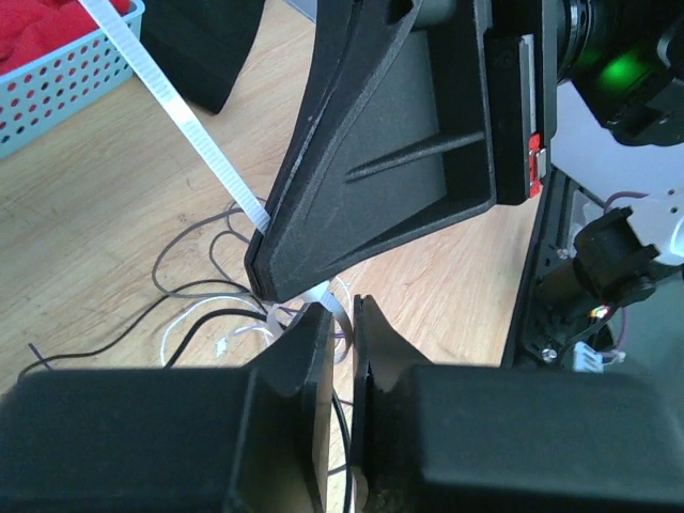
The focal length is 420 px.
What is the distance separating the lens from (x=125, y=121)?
0.42 metres

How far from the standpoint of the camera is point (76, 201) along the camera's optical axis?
14.17 inches

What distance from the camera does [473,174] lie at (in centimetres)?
13.5

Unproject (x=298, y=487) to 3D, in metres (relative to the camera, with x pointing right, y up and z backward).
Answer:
(-0.007, -0.036, -0.065)

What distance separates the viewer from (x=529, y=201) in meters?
0.65

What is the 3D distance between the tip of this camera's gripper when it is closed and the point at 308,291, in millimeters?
31

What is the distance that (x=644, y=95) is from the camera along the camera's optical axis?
0.601ft

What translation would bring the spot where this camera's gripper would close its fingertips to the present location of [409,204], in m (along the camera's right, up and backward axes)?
(0.028, 0.035, 0.017)

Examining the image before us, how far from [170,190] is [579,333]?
468 mm

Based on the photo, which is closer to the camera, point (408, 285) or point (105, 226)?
point (105, 226)

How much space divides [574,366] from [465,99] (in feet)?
1.52

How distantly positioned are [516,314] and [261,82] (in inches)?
17.15

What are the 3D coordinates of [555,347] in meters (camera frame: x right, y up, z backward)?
(0.246, -0.104, -0.481)

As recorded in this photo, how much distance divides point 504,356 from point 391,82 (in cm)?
41.3

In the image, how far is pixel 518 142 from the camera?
5.03 inches

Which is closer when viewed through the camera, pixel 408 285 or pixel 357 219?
pixel 357 219

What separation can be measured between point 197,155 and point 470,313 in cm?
34.6

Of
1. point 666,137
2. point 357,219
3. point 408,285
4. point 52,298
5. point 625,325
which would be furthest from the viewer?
point 625,325

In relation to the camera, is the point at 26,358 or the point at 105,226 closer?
the point at 26,358

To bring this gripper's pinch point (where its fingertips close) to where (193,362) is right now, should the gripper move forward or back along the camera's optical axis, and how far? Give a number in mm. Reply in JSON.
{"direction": "forward", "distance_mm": 179}

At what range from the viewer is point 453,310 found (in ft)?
1.53

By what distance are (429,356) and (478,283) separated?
0.13 meters

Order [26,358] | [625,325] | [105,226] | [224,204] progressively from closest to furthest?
[26,358], [105,226], [224,204], [625,325]

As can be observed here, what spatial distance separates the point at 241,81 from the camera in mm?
529

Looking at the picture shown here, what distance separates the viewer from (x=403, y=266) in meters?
0.47

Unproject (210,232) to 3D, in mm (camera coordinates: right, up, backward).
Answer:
(-126, 24, -397)

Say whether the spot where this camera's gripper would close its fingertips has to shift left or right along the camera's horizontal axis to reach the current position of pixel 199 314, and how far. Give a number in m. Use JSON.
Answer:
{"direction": "left", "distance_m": 0.114}
